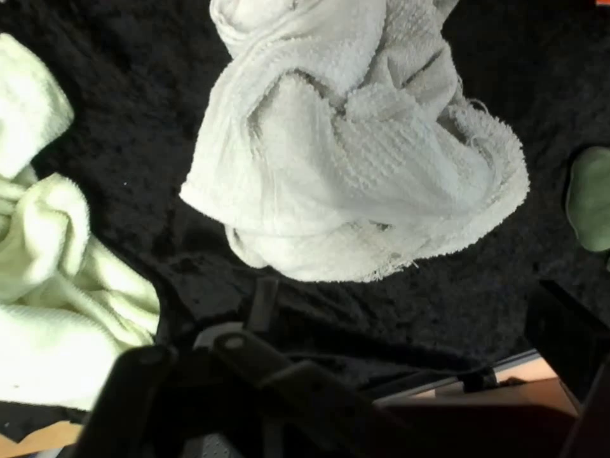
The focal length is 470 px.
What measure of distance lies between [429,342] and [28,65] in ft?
1.016

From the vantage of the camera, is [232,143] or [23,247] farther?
[23,247]

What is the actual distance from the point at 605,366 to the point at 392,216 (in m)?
0.132

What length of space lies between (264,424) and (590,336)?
9.0 cm

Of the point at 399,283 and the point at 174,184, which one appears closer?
the point at 174,184

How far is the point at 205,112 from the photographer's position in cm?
28.2

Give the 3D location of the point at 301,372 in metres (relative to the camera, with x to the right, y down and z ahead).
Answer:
(-0.001, 0.029, 0.096)

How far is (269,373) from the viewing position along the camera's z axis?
0.317 feet

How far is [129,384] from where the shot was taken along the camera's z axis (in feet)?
0.325

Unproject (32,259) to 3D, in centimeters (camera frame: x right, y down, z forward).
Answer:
(-15.7, 1.7, 27.4)

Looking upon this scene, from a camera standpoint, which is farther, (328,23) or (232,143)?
(232,143)

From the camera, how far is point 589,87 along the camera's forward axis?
26.5cm

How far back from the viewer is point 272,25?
0.760 ft

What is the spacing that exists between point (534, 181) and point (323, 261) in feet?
0.465

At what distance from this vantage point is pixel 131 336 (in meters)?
0.323

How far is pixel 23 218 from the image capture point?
0.911 feet

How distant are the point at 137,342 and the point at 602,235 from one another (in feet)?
1.023

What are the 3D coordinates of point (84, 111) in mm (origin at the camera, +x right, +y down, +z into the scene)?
(-133, -71, 286)

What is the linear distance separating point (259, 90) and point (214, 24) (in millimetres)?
72

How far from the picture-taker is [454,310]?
0.334 meters

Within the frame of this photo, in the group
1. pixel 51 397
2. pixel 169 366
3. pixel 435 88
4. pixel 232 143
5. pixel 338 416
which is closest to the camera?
pixel 338 416

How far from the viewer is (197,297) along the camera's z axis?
1.109ft

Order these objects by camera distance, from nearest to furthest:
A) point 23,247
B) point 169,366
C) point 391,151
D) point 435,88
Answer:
1. point 169,366
2. point 391,151
3. point 435,88
4. point 23,247
